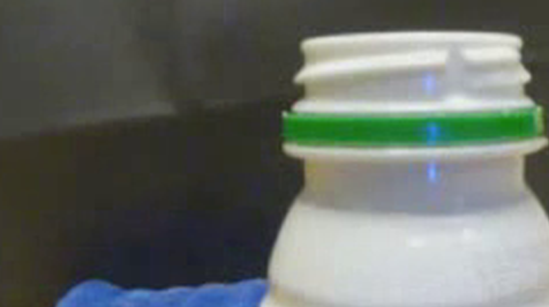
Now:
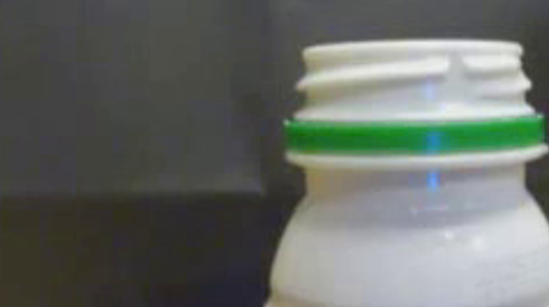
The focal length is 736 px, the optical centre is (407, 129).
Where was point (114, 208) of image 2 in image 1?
[49, 147]
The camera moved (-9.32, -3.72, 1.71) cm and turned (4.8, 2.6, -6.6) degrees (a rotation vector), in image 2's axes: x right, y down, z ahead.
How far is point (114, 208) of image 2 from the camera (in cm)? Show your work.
Match in image 1: (49, 147)
Lens distortion: too large to triangulate
Depth ≈ 48.5 cm
